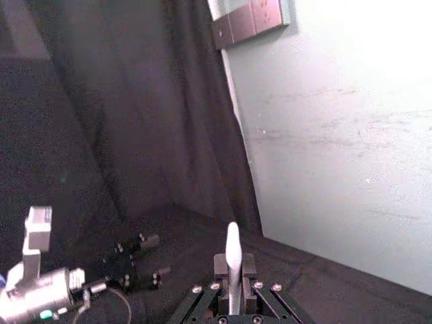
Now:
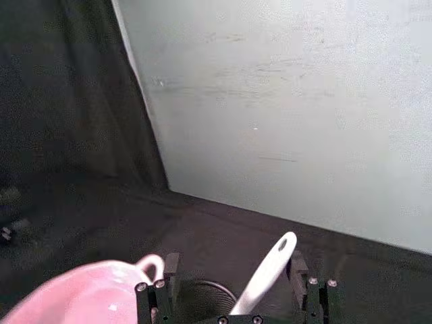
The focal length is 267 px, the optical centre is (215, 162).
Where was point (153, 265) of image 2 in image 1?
out of view
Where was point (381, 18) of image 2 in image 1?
out of view
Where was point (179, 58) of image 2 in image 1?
[285, 109]
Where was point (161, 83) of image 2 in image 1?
[264, 131]
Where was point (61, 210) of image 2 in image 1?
[179, 252]
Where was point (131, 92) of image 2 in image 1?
[235, 140]
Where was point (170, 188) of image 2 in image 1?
[264, 234]
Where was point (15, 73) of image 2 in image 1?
[144, 126]
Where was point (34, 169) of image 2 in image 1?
[147, 208]
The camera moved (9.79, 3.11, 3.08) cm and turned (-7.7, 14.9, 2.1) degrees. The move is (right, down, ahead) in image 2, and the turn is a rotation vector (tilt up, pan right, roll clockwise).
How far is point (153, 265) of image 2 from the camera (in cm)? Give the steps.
In image 1: out of view, so can't triangulate
Estimated depth ≈ 32.2 cm
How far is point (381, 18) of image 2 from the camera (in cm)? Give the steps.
In image 1: out of view, so can't triangulate
Estimated depth ≈ 49.2 cm
